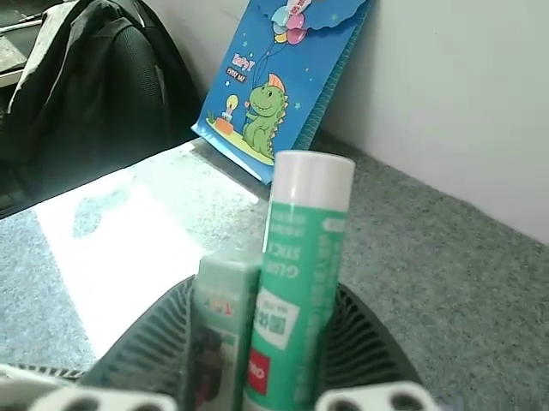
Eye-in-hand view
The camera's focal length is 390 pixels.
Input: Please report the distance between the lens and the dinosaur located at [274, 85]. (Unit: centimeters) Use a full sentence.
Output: In this image, the depth of the dinosaur located at [274, 85] is roughly 51.5cm.
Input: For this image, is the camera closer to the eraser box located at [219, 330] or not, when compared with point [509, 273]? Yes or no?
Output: Yes
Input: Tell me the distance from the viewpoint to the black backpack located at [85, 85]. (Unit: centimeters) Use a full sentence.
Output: The distance from the camera to the black backpack located at [85, 85] is 71.3cm.
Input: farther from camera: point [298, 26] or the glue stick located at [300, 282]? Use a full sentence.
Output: From the camera's viewpoint, the farther of point [298, 26] and the glue stick located at [300, 282] is point [298, 26].
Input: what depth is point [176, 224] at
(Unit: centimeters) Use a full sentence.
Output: Relative to the camera, point [176, 224] sits at a depth of 47.3cm.
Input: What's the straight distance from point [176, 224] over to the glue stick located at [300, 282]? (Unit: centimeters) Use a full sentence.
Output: Going straight from point [176, 224] to the glue stick located at [300, 282] covers 40.0cm.
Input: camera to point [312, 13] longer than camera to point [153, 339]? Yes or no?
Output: Yes
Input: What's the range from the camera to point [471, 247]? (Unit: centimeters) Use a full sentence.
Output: Point [471, 247] lies at roughly 42.1cm from the camera.
